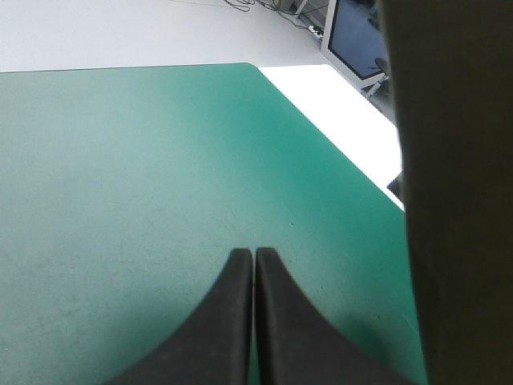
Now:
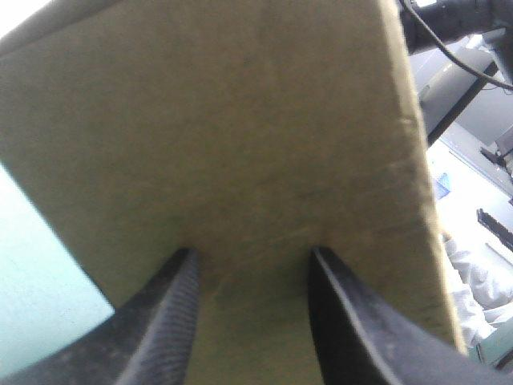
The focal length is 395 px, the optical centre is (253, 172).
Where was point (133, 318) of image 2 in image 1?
on the gripper
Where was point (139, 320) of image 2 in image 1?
on the gripper
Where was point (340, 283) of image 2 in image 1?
on the gripper
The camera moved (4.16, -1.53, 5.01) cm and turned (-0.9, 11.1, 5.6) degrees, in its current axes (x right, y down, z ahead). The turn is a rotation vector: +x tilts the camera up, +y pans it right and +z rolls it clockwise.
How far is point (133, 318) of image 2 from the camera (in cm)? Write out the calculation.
In image 1: it moves with the camera, so can't triangulate
Estimated depth ≈ 7.9 cm
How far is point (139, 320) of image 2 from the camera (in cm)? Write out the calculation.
In image 1: it moves with the camera, so can't triangulate
Estimated depth ≈ 7.8 cm
